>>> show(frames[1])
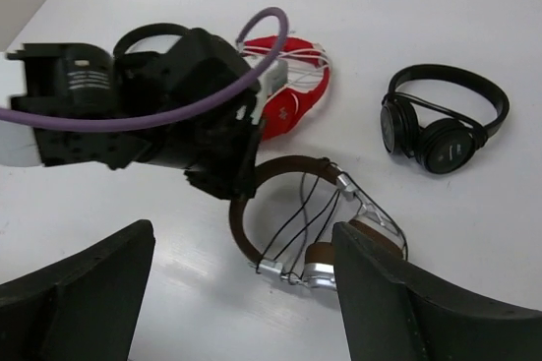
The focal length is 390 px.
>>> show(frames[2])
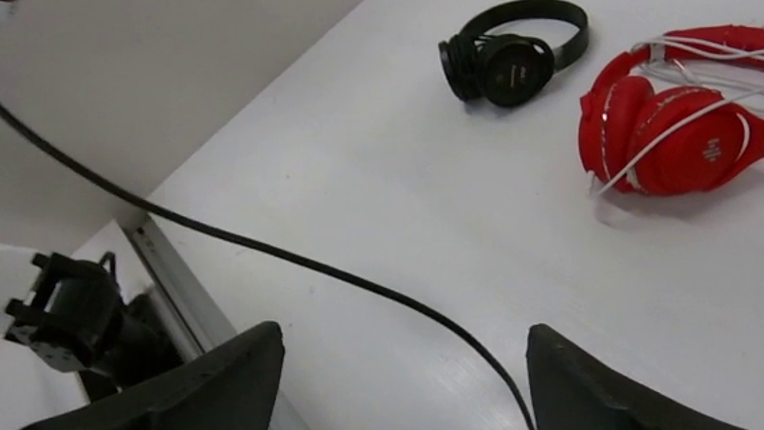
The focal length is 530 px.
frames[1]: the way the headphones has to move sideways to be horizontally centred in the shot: left.
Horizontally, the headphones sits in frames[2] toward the right.
